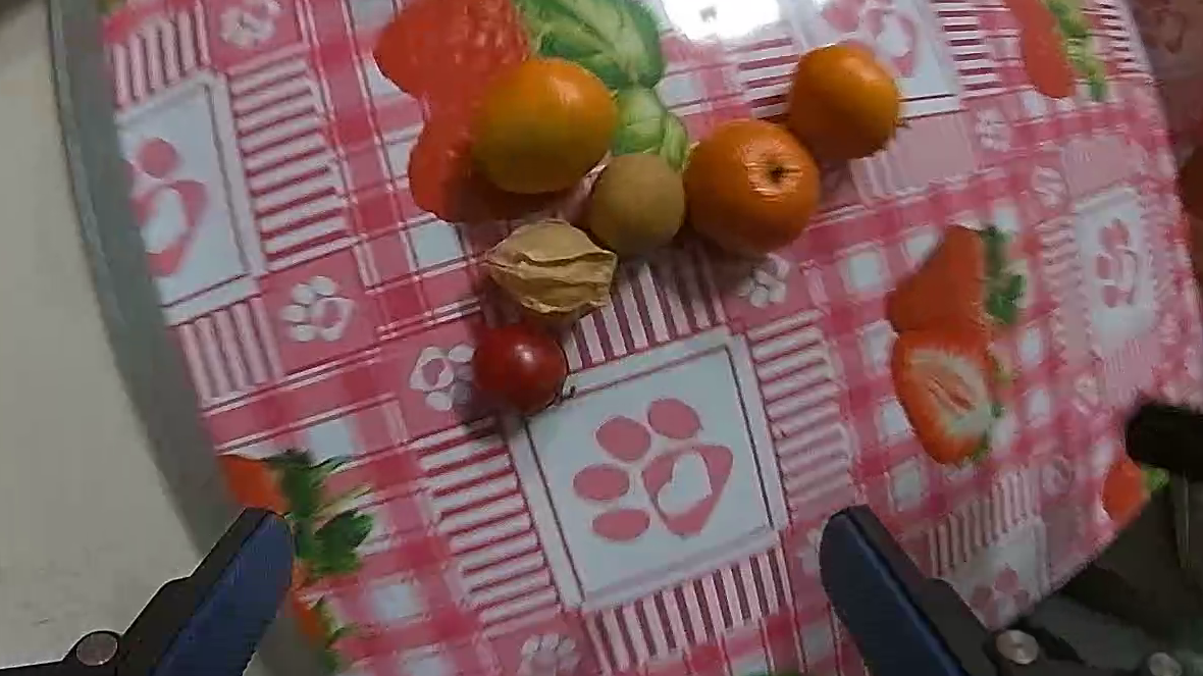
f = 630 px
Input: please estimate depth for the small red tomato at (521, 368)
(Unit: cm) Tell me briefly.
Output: From the viewpoint of this photo, the small red tomato at (521, 368) is 15.6 centimeters away.
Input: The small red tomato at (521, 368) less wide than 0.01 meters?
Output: no
